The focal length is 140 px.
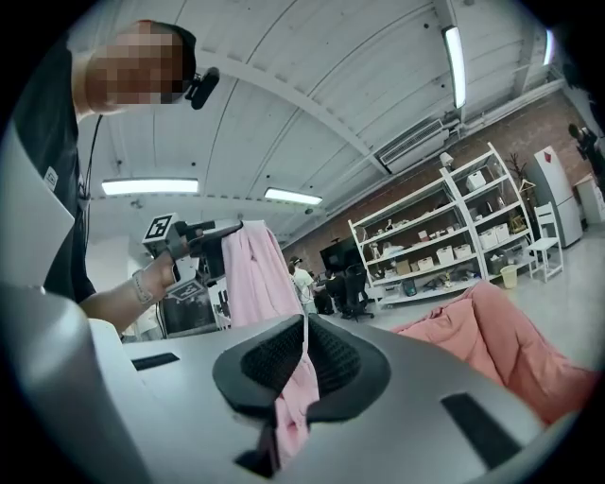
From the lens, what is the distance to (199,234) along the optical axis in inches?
9.85

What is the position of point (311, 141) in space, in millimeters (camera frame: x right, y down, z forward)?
(129, -1713, 2130)

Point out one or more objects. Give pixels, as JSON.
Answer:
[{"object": "cloth", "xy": [253, 275]}, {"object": "seat", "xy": [501, 345]}]

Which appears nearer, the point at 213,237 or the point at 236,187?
the point at 213,237

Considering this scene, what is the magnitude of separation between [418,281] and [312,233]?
3811 millimetres

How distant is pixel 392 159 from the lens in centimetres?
248.8

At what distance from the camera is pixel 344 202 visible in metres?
4.391

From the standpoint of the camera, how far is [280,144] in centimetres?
203.1

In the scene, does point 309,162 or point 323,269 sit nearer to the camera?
point 309,162

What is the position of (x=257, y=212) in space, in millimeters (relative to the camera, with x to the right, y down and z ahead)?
(-1299, -842, 3858)

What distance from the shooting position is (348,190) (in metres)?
4.029

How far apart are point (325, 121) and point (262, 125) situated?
87.2cm

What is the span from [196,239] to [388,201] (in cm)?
415.8

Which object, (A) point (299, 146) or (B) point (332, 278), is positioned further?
(B) point (332, 278)

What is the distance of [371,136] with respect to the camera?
2209mm

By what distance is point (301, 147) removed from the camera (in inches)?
87.19

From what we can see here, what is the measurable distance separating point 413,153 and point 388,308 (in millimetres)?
3517

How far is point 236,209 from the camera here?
3129 mm
